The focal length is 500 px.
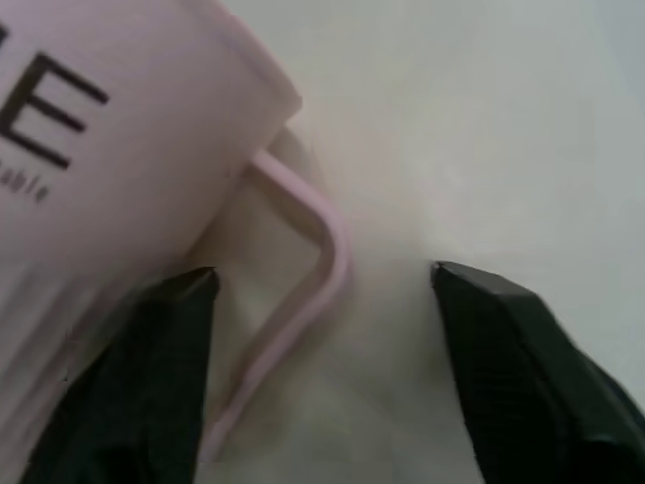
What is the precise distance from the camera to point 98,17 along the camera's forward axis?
59 mm

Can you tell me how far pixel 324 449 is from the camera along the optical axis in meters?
0.100

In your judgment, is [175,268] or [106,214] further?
[175,268]

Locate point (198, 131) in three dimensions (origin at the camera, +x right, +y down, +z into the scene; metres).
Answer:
(-0.018, -0.016, 0.072)

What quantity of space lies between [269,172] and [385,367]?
1.74 inches

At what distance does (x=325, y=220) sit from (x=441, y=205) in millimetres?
23

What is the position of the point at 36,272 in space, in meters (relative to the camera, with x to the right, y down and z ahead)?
(-0.039, 0.004, 0.066)

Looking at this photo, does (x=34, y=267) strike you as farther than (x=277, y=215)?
No

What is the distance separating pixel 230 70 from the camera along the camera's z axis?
70 mm

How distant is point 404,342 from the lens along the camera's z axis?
0.325 ft

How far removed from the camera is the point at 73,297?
73mm

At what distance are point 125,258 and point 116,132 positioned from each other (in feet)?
0.063

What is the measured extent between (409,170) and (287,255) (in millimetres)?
30

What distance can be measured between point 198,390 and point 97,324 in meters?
0.020

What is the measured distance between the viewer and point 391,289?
0.329 ft

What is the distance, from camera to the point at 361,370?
0.100m

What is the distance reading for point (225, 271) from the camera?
104 mm

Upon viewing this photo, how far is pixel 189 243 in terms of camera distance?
88 mm

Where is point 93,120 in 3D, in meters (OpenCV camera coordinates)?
(-0.029, -0.015, 0.062)

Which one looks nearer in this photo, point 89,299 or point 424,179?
point 89,299

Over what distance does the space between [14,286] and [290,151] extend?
5.7 centimetres
